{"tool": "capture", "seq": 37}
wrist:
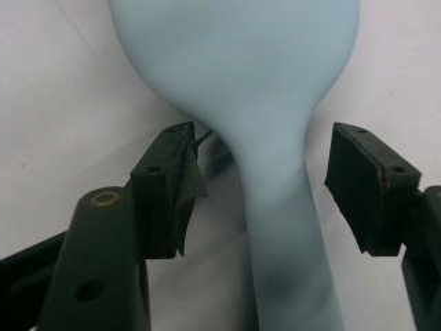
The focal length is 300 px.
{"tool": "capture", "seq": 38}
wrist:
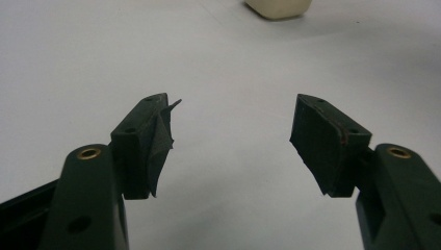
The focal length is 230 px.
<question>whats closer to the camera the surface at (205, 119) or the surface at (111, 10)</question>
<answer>surface at (205, 119)</answer>
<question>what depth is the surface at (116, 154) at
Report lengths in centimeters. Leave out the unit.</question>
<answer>7.6</answer>
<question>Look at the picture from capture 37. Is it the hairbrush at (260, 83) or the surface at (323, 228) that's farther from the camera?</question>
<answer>surface at (323, 228)</answer>
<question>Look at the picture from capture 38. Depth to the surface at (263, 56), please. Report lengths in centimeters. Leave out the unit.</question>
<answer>24.7</answer>
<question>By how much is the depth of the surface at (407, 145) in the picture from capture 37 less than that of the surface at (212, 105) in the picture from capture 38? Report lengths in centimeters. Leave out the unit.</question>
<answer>7.6</answer>
